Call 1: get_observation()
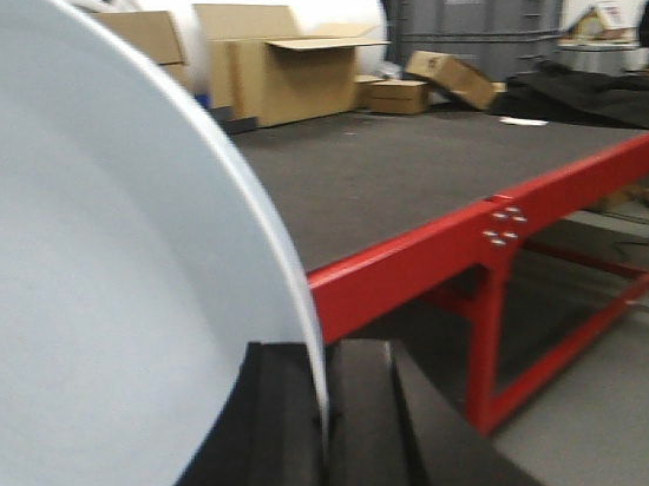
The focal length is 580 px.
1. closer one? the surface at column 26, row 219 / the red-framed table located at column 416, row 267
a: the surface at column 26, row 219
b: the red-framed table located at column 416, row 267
a
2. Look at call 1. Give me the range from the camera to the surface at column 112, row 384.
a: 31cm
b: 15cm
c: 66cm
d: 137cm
b
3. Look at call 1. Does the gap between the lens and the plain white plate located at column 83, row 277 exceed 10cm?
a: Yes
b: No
a
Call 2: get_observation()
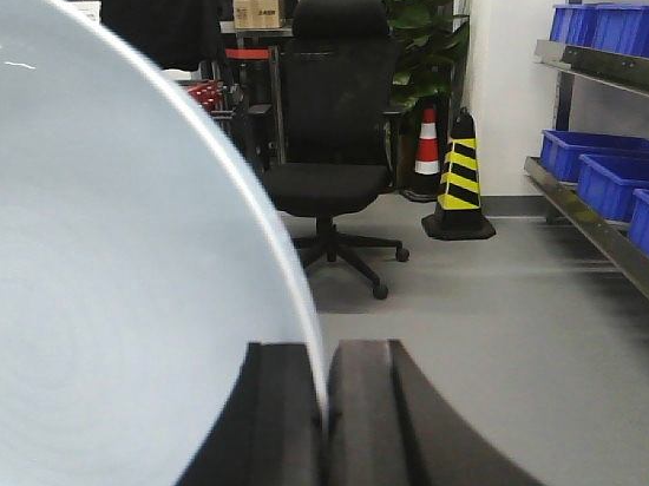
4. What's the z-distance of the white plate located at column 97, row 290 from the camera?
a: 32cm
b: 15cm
b
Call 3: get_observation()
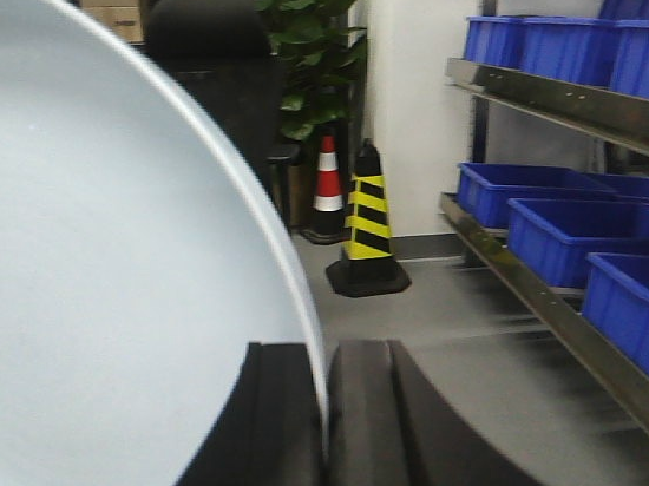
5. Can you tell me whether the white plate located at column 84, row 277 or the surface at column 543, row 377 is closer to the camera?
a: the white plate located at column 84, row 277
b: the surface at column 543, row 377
a
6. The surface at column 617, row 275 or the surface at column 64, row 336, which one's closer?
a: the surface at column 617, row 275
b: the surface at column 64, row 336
b
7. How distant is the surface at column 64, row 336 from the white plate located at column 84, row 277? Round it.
2cm.
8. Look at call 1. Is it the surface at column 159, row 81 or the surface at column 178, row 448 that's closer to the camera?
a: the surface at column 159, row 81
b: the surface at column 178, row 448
a
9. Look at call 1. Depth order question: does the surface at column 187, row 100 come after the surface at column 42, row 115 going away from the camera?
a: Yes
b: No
b
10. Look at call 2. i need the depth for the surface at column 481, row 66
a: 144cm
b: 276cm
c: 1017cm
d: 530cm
b
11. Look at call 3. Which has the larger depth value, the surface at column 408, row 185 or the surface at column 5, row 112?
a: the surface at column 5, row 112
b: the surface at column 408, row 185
b
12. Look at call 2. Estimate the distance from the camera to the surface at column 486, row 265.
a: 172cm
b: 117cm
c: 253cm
c
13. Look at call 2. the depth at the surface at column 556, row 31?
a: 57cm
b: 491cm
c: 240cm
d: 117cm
c
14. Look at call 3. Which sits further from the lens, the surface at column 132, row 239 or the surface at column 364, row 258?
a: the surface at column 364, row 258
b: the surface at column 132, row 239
a
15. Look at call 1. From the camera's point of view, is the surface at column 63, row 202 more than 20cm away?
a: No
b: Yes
a
